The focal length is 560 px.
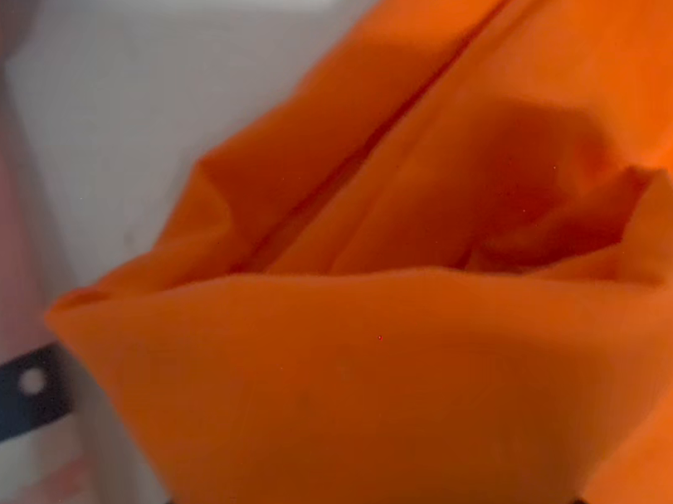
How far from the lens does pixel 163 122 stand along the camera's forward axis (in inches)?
4.37

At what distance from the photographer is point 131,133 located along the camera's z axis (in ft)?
0.36

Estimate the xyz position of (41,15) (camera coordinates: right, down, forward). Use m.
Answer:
(-0.055, -0.042, 0.107)

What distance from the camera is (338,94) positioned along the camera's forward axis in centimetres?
10.4

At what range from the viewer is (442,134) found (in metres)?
0.10

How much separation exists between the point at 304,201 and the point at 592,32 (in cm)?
6.2

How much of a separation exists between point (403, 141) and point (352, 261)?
23 mm

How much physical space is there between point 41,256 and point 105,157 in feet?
0.07

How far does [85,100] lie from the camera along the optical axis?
110 millimetres

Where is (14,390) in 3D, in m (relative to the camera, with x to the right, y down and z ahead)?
(-0.054, 0.022, 0.102)

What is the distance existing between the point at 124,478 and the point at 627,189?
11.2 centimetres

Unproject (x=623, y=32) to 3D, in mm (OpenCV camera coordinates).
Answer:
(55, -39, 99)

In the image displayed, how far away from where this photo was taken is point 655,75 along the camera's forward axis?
100mm

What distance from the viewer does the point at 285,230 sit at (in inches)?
4.24

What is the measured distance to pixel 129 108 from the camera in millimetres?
110

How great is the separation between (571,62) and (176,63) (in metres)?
0.08

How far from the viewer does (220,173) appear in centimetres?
10.4

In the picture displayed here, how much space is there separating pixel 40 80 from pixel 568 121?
0.328ft
